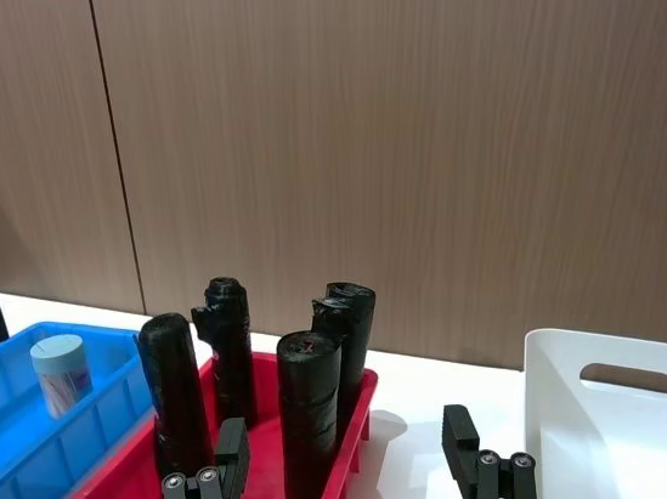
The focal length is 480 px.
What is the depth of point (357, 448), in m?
0.439
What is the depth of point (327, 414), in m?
0.346
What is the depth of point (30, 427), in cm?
50.6
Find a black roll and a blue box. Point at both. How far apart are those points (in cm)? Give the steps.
Black roll: at (307, 355), depth: about 32.7 cm
Blue box: at (16, 458), depth: about 36.6 cm
Offset in the image plane: about 24.4 cm
Depth offset = 36.6 - 32.7 = 3.9 cm
Total distance = sqrt(offset in the image plane^2 + depth offset^2) = sqrt(24.4^2 + 3.9^2) = 24.7 cm
